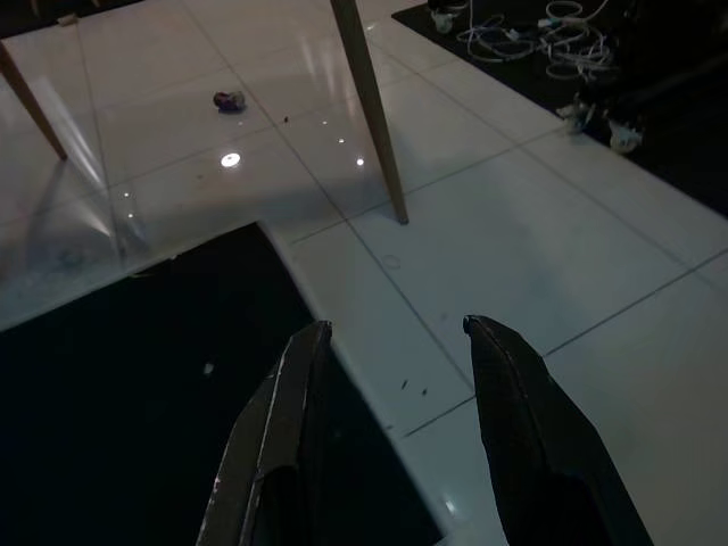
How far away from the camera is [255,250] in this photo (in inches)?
43.86

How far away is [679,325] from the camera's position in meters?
0.88

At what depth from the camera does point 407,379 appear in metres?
0.87

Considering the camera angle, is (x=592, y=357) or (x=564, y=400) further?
(x=592, y=357)

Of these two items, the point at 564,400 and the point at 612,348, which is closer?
the point at 564,400

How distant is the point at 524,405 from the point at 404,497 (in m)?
0.75

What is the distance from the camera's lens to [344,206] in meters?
1.19

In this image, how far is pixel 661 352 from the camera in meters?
0.85

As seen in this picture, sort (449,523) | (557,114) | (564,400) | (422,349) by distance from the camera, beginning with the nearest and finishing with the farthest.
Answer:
(564,400) → (449,523) → (422,349) → (557,114)

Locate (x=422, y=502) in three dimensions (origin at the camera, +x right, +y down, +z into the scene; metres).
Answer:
(0.094, 0.376, 0.736)

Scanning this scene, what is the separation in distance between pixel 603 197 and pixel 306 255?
28.51 inches

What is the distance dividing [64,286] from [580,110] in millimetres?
1395

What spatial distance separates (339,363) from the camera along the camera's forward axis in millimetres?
902

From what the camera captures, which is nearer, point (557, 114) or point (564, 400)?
point (564, 400)

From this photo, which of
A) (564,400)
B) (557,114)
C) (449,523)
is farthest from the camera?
(557,114)

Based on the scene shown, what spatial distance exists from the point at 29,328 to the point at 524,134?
1332mm

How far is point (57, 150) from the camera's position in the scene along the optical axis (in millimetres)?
1441

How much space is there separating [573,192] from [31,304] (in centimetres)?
132.2

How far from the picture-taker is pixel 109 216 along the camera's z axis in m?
1.26

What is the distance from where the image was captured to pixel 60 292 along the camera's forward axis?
109.3cm

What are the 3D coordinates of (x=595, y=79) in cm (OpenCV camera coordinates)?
(71.8, -58.1, 142.8)

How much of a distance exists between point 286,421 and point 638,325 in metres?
0.98

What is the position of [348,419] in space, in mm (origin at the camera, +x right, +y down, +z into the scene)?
(-27, 274, 832)
